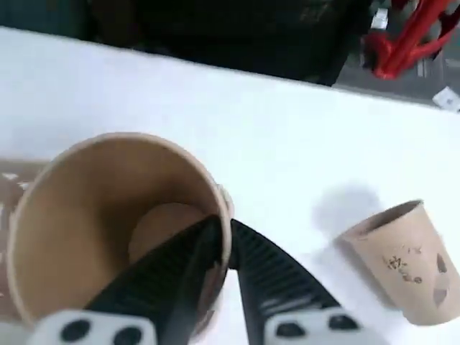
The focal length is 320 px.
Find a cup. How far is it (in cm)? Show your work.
Pixel: (398, 244)
Edges: (380, 283), (445, 250)
Span in pixels = √((445 - 380)² + (283 - 250)²) = 73 px
Real span ≈ 5.6 cm
Distance = focal length × real span / span in pixels = 320 × 5.6 / 73 = 24.5 cm
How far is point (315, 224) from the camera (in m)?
0.318
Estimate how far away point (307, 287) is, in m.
0.092
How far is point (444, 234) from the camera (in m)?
0.322
